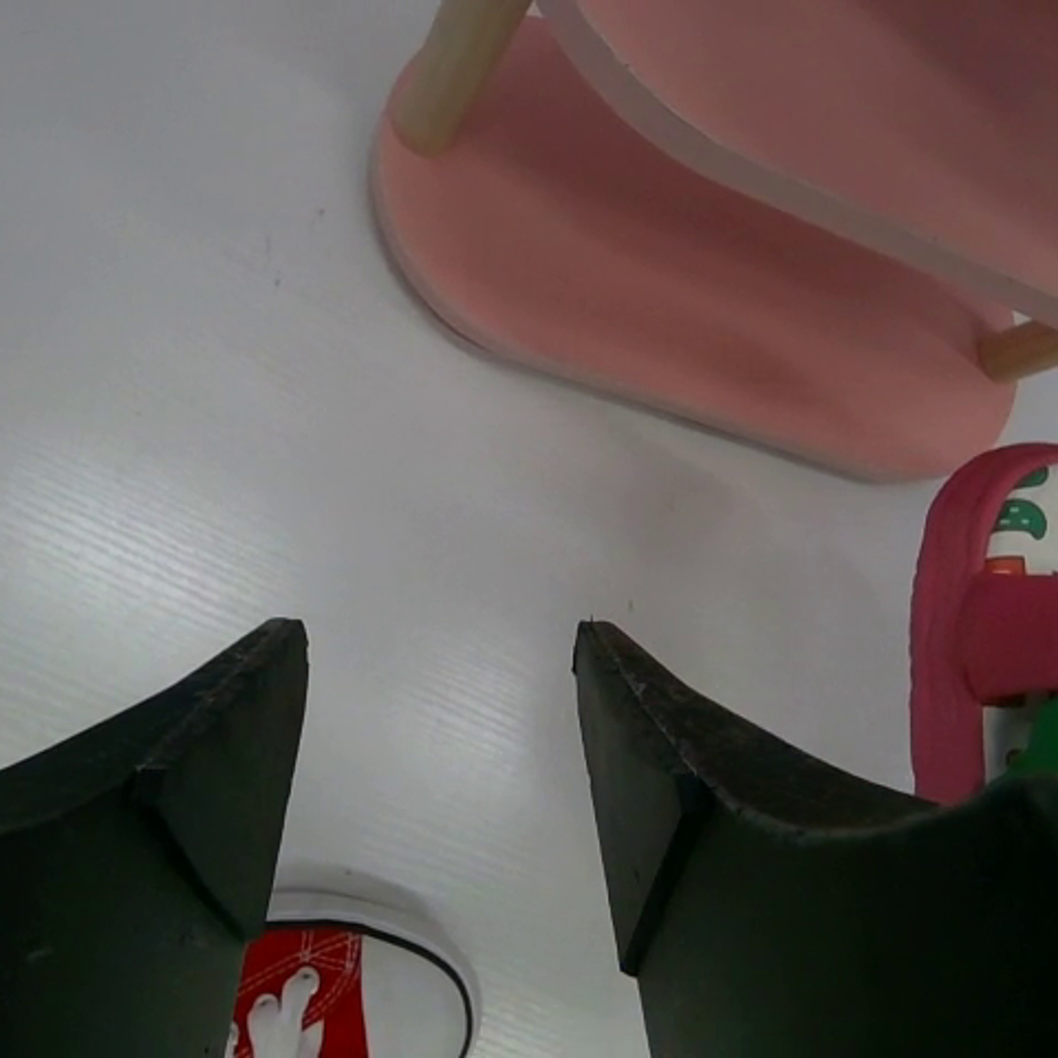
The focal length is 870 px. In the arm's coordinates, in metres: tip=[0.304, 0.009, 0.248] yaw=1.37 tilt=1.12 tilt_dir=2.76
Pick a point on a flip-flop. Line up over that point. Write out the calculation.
Flip-flop: at (1043, 589)
Going straight down, the gripper lands at: (273, 682)
Gap right in the picture: about 0.223 m
Gap up in the picture: about 0.024 m
Picture right, in the arm's axes = (cos(yaw), sin(yaw)) = (cos(1.37), sin(1.37)) = (0.199, 0.980)
Picture up, in the arm's axes = (-sin(yaw), cos(yaw)) = (-0.980, 0.199)
Move = gap right * picture right + gap up * picture up = 0.223 * (0.199, 0.980) + 0.024 * (-0.980, 0.199) = (0.021, 0.223) m
New position = tip + move = (0.304, 0.009) + (0.021, 0.223) = (0.325, 0.232) m
Distance to move = sqrt(0.021^2 + 0.223^2) = 0.224 m
Lined up before the move (within 0.02 m)? 0.224 >= 0.02, so no
